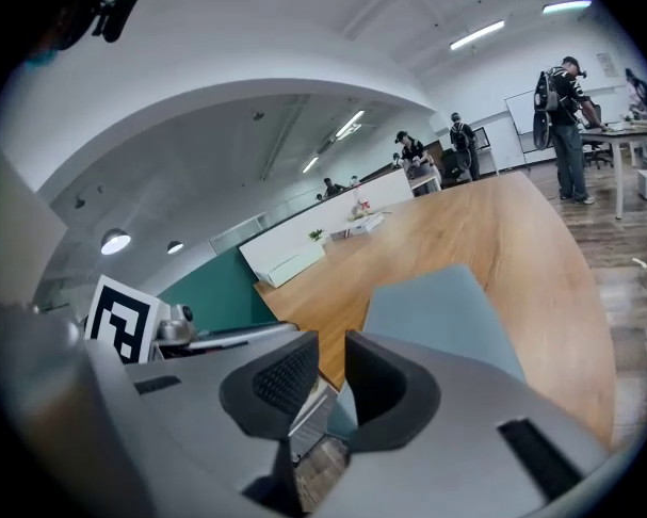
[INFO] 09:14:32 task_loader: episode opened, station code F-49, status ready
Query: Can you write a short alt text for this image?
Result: A wide-angle view past a gripper's black fingers shows a wooden table and people standing in a bright indoor room.
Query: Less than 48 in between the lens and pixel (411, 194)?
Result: No
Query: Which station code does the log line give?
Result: F-49
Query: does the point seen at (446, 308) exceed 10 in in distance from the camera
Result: No
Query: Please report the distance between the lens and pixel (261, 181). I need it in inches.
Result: About 211.6 in
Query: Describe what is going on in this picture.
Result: A gripper with two black fingers is held in front of a wooden table in a large room with white walls. Several people, most in dark clothing and some wearing caps, are standing in the background. Ceiling lights are on, and a black-and-white square marker is visible on the left.
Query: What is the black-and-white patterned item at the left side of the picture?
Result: A square fiducial marker
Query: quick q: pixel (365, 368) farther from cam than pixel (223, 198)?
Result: No
